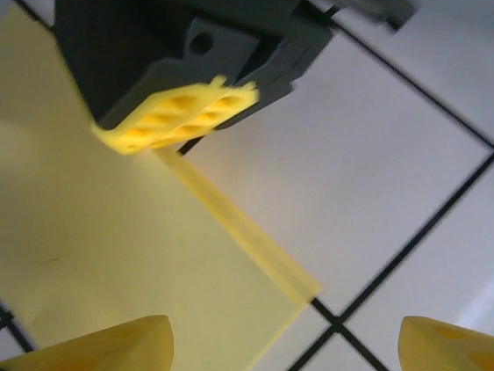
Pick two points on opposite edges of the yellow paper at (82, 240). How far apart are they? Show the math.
Physical size ≈ 9.5 cm
Opposite edges: (16, 312), (166, 149)
Size in pixels = √((166 − 16)² + (312 − 149)²) = 222 px
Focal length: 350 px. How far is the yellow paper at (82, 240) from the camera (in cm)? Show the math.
Depth = focal length × physical size / size in pixels = 350 × 9.5 / 222 = 15.0 cm
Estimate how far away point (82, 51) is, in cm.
9.4
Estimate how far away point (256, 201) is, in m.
0.15
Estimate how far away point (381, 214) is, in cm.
14.6
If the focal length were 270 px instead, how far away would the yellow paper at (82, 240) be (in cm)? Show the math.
Depth = focal length × physical size / size in pixels = 270 × 9.5 / 222 = 11.6 cm
